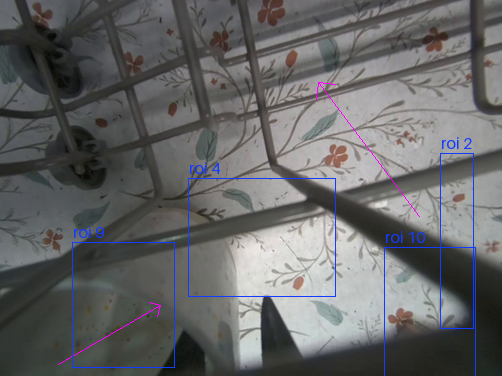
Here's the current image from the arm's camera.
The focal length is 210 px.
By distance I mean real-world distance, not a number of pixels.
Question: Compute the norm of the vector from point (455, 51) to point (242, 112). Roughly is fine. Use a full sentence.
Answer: Measured point to point, point (455, 51) and point (242, 112) are 5 in apart.

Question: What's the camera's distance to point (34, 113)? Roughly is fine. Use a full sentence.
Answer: The camera is separated from point (34, 113) by 5 in.

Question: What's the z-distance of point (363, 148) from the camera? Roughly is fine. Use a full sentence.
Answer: Looking through the camera, point (363, 148) is about 6 in away.

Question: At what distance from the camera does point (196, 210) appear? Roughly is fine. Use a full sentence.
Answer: The z-distance from the camera to point (196, 210) is 6 in.

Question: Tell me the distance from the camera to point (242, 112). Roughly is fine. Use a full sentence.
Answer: The z-distance from the camera to point (242, 112) is 6 in.

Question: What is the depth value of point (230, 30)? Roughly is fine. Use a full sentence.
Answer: From where the picture was taken, point (230, 30) is about 5 in away.

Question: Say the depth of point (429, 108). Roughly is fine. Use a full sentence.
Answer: Point (429, 108) lies at roughly 6 in from the camera.

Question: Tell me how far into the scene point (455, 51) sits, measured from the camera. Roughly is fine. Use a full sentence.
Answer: The picture puts point (455, 51) at a depth of 6 in.

